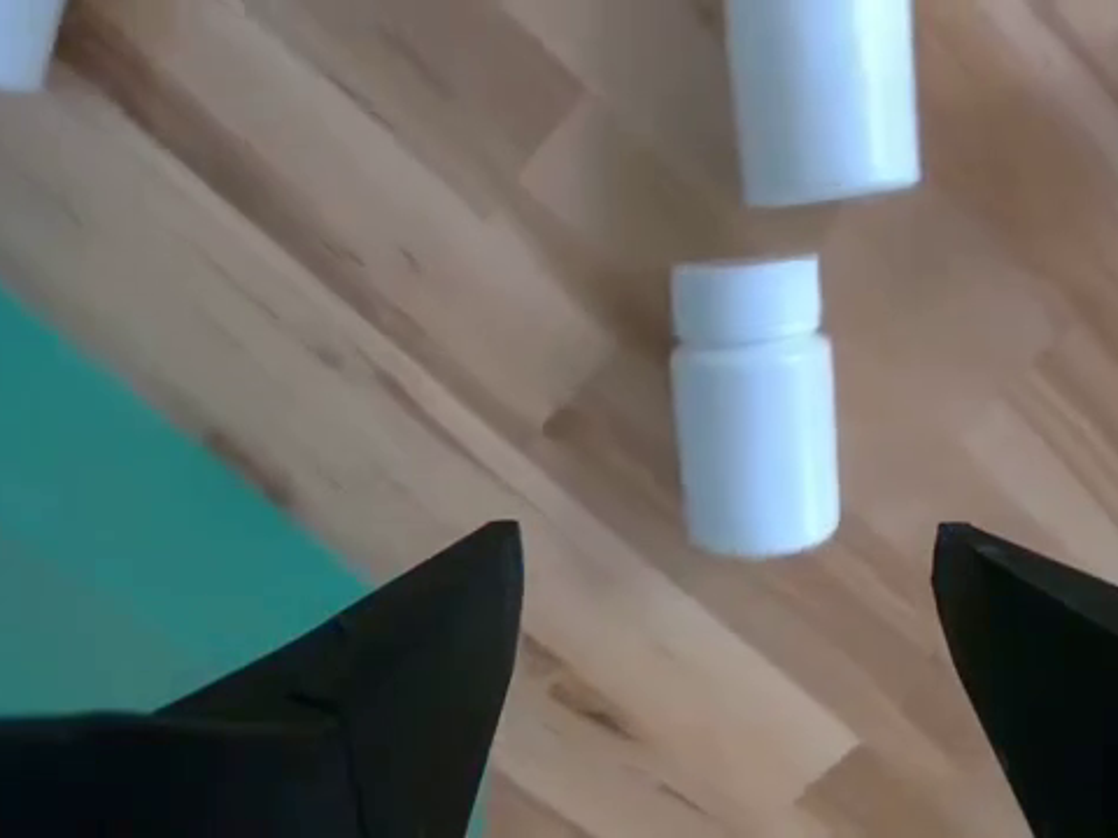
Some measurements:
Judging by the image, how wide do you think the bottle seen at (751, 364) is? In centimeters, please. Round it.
around 4 centimeters
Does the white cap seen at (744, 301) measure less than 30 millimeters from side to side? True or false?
true
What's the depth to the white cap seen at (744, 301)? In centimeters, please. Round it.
around 17 centimeters
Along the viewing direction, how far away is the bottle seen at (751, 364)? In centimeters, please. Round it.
around 17 centimeters
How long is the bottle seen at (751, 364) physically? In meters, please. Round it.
around 0.07 meters
